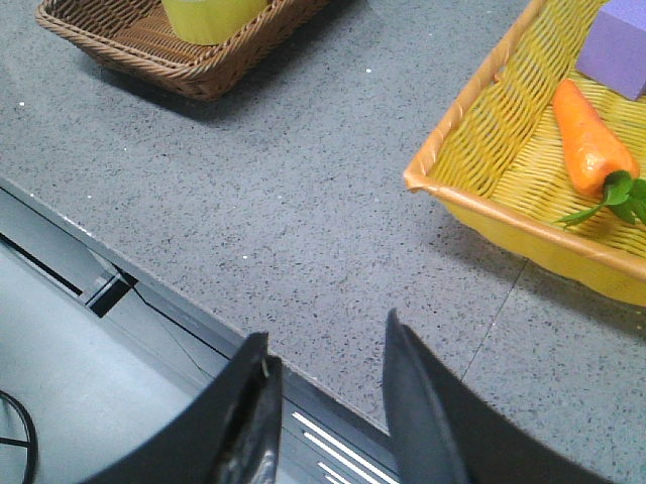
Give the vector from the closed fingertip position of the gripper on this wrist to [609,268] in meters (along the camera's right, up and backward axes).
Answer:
(0.147, 0.012, -0.143)

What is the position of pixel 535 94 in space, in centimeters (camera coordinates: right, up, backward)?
(17.7, 11.2, -41.1)

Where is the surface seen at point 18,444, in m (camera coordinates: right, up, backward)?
(-0.725, -0.515, -1.205)

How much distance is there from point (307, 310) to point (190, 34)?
34.4cm

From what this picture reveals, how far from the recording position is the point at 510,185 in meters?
0.369

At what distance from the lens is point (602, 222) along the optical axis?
341 millimetres

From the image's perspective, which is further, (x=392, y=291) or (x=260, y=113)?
(x=260, y=113)

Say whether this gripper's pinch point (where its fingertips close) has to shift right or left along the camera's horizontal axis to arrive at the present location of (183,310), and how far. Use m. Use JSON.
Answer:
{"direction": "left", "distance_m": 0.109}

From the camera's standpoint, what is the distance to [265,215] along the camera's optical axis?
0.403 m

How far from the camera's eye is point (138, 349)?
134.2 cm

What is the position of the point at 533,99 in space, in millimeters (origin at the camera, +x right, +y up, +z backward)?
(174, 107, -408)

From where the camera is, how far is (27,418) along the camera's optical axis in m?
1.251

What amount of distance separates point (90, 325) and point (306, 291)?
1245mm

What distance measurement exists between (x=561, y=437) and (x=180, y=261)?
0.280 meters

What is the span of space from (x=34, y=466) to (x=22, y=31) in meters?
1.032

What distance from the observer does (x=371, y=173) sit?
0.417 meters

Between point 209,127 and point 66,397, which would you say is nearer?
point 209,127

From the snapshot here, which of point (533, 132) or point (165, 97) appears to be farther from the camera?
point (165, 97)

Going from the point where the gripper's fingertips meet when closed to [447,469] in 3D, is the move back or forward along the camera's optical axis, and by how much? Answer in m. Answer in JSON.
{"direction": "back", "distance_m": 0.053}

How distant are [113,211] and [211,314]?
0.142 meters

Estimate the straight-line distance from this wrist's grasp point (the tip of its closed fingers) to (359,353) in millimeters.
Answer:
214

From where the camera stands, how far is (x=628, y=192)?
30.2 centimetres

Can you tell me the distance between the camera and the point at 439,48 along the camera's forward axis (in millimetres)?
509

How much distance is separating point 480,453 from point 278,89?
46.9 cm

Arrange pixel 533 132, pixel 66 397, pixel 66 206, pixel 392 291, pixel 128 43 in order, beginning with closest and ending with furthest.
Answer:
pixel 392 291, pixel 533 132, pixel 66 206, pixel 128 43, pixel 66 397

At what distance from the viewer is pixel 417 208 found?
1.276 feet

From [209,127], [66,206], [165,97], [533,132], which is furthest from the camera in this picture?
[165,97]
